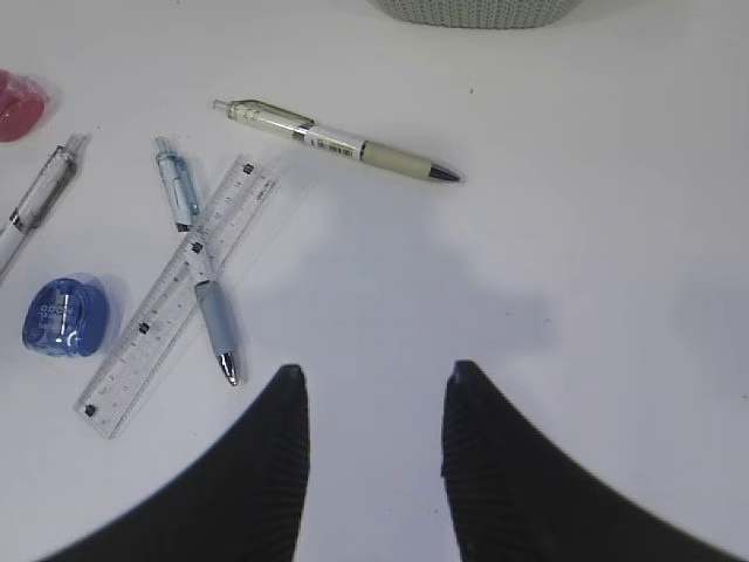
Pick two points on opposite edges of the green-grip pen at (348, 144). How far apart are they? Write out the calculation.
Real size ≈ 15.0 cm
Endpoints: (216, 100), (458, 182)
Size in pixels = √((458 − 216)² + (182 − 100)²) = 256 px
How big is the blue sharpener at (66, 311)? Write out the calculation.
Real size ≈ 4.1 cm
Endpoints: (66, 278), (66, 356)
Size in pixels = 356 − 278 = 78 px
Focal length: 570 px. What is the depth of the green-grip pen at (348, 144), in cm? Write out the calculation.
Depth = focal length × real size / size in pixels = 570 × 15.0 / 256 = 33.4 cm
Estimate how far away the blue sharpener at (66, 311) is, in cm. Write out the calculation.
Depth = focal length × real size / size in pixels = 570 × 4.1 / 78 = 30.0 cm
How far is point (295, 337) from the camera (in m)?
0.295
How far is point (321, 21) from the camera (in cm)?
34.7
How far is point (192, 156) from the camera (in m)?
0.333
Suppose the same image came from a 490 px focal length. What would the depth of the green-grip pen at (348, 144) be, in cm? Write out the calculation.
Depth = focal length × real size / size in pixels = 490 × 15.0 / 256 = 28.7 cm
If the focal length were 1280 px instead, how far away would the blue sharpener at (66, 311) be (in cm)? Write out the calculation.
Depth = focal length × real size / size in pixels = 1280 × 4.1 / 78 = 67.3 cm
